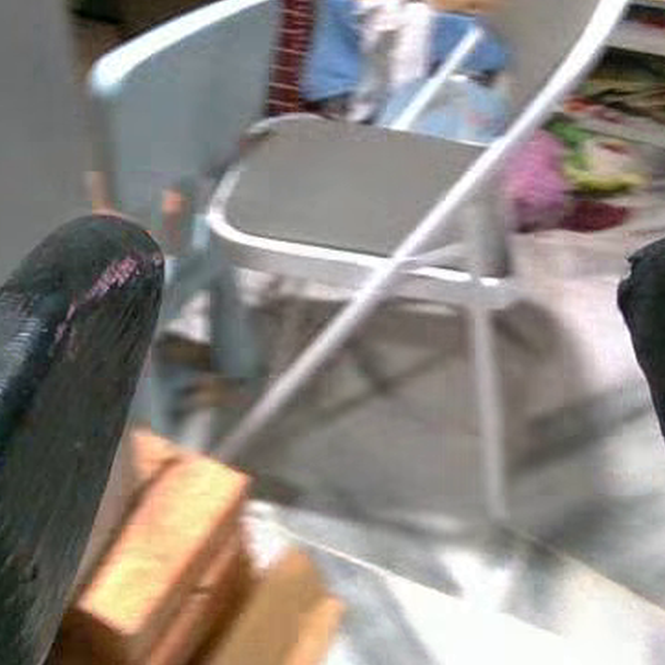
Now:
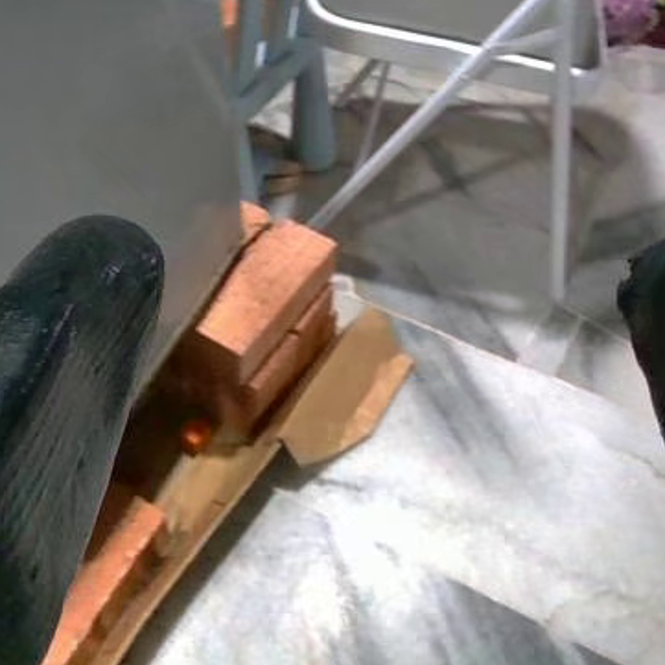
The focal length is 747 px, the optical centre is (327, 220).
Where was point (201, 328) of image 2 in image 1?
[84, 602]
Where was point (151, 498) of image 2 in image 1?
out of view
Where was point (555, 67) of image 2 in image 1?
[467, 278]
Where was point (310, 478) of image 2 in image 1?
out of view
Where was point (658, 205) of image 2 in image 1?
[592, 398]
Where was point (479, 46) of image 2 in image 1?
[390, 260]
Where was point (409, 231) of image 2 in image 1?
[335, 445]
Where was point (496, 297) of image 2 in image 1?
[432, 519]
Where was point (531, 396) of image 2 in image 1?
[479, 641]
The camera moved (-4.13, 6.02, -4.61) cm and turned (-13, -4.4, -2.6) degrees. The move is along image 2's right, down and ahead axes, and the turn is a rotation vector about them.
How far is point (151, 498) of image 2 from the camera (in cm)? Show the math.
In image 1: out of view, so can't triangulate
Estimated depth ≈ 84.0 cm
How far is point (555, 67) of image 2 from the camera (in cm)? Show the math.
In image 1: (467, 278)
Lens distortion: small
Corrected for the turn = (467, 278) rotated by (13, 4.4, 2.6) degrees = (530, 115)
Parallax in y = 115 − 67 = 48 px
Pixels from centre = 115 − 220 = -105 px
Depth = (focal length × move down − pixels from centre × move ahead) / parallax = (747 × 6.02 − (-105) × (-4.61)) / 48 = (4496.94 − 484.05) / 48 = 4012.89 / 48 = 83.6 cm
